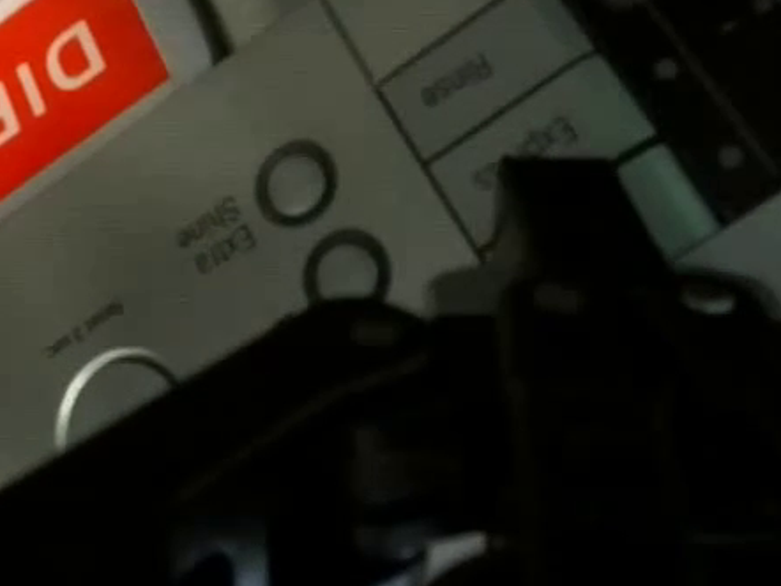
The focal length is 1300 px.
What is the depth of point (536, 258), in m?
0.140
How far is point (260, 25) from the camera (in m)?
0.224
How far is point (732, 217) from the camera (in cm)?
17.0
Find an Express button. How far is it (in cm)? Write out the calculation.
Position in the image: (536, 131)
Endpoints: (448, 204), (628, 91)
Size in the image = sqrt((628 - 448)**2 + (204 - 91)**2) = 213 px
True size ~ 2.9 cm
Depth = focal length * true size / size in the image = 1300 * 2.9 / 213 = 17.7 cm
